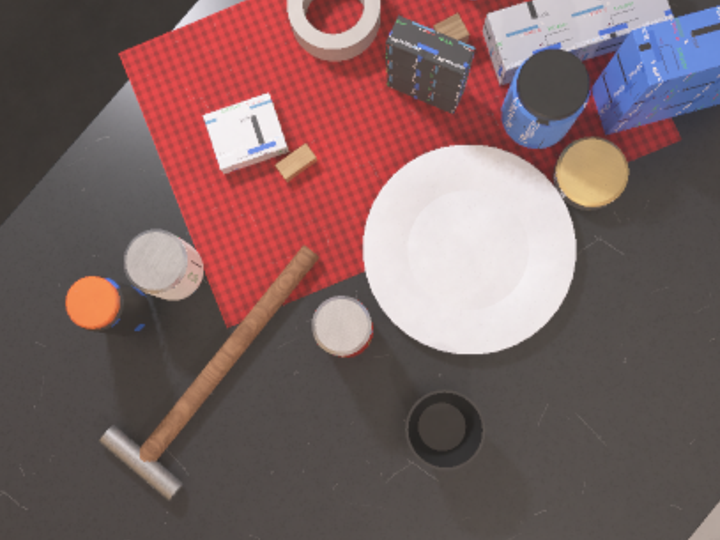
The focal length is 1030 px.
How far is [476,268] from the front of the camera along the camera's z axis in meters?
1.26

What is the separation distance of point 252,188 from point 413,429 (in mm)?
355

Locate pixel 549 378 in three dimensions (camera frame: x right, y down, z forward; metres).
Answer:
(0.227, 0.129, 1.248)

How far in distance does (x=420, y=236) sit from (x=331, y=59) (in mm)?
249

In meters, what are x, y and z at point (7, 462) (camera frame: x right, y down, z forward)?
(-0.431, 0.236, 1.256)

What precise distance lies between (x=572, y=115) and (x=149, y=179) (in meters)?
0.52

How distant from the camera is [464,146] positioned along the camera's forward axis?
4.137 feet

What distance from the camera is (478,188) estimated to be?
1.27 metres

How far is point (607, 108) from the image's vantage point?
1.23 metres

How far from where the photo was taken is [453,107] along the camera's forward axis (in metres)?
1.25

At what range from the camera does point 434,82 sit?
1186 millimetres

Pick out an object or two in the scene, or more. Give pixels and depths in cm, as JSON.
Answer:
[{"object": "cup", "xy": [444, 429], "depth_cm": 124.2}, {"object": "box", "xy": [697, 59], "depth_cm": 105.9}, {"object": "block", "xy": [296, 162], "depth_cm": 126.3}, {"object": "jar", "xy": [545, 98], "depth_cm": 113.7}]

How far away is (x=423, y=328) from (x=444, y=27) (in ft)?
1.20

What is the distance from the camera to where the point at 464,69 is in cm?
111.5

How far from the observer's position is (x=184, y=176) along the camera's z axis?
1.29 metres
